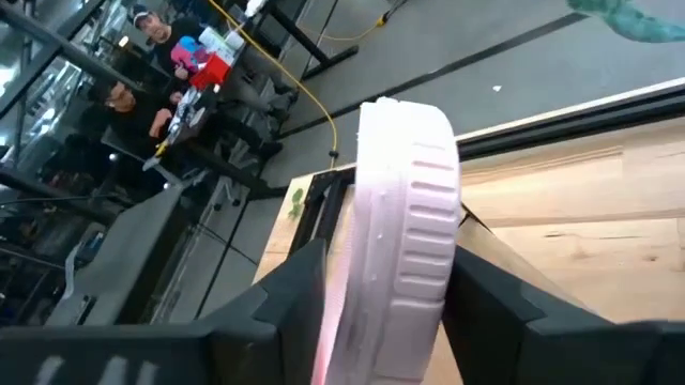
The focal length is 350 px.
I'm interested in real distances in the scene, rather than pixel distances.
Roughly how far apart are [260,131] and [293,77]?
0.772 metres

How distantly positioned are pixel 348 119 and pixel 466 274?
2.627m

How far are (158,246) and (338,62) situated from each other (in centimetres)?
293.8

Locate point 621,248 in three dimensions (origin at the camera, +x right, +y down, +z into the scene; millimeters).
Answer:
(228, 47, 288)

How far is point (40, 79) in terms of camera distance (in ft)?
9.366

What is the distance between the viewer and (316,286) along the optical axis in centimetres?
8.4

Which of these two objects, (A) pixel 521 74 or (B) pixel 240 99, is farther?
(B) pixel 240 99

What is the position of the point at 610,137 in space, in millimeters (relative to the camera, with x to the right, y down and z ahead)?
(259, -55, 340)

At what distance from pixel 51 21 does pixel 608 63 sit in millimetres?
4025

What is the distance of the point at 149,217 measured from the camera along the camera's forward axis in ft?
2.836

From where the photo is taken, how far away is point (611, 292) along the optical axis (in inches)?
10.94

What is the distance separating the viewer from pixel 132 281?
2.345 feet

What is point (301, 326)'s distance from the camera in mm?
72

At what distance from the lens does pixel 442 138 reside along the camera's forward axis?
8.8 centimetres

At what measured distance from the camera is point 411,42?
8.477 feet

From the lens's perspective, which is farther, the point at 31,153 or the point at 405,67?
the point at 31,153

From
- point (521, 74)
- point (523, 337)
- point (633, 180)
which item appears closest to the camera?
point (523, 337)

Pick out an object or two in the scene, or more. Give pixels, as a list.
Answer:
- table (495,260)
